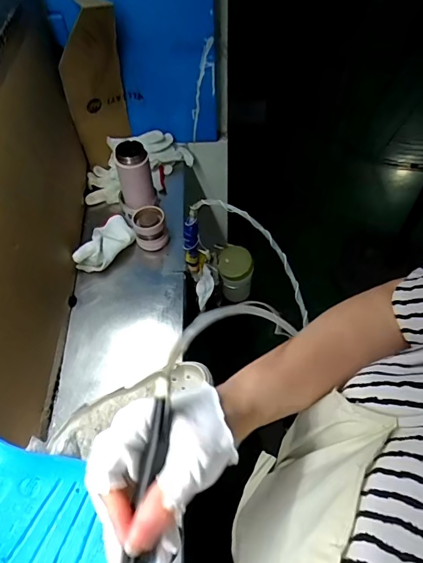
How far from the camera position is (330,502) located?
0.813 ft

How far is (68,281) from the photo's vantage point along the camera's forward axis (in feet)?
2.64

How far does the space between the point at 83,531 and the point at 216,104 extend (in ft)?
3.04

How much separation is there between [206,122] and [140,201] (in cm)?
31.5

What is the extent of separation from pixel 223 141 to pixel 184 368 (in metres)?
0.64

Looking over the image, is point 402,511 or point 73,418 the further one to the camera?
point 73,418

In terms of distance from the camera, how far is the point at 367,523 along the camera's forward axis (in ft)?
0.70

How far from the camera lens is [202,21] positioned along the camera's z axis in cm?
82.5

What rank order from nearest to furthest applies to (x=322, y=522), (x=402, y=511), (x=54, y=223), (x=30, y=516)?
(x=402, y=511) < (x=322, y=522) < (x=30, y=516) < (x=54, y=223)

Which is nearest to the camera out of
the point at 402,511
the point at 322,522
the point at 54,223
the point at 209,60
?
the point at 402,511

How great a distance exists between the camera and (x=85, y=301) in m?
0.81

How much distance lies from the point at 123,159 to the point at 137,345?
1.146ft

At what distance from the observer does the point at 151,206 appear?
0.86 m

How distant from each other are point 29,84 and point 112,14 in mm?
182

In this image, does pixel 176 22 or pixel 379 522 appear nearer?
pixel 379 522

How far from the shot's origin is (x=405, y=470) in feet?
0.72

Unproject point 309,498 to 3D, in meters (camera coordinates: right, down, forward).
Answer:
(0.063, 0.141, 0.268)

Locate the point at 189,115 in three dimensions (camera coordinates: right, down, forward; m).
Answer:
(-0.053, -0.395, 0.981)

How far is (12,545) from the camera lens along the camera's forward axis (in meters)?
0.28

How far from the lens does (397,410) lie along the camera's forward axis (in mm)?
250

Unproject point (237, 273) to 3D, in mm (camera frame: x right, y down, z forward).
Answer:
(56, -17, 885)

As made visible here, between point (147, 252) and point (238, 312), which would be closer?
point (238, 312)

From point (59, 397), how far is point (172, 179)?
1.856ft
